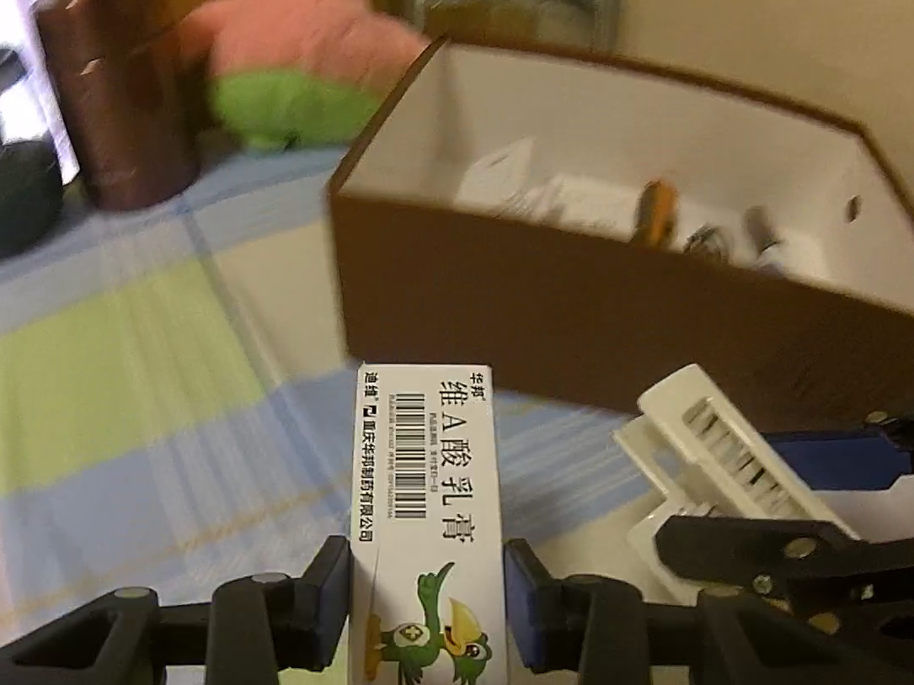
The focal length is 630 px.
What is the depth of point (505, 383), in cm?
33.9
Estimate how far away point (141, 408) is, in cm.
33.5
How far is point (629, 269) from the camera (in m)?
0.258
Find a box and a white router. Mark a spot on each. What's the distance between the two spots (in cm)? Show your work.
Box: at (425, 527), depth ≈ 15.3 cm
White router: at (692, 443), depth ≈ 16.7 cm
Offset across the image ≈ 7.7 cm
Depth offset = 16.7 − 15.3 = 1.4 cm
Total distance = √(offset across the image² + depth offset²) = √(7.7² + 1.4²) = 7.8 cm
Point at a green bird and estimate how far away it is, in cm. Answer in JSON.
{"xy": [411, 645], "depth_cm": 13.9}
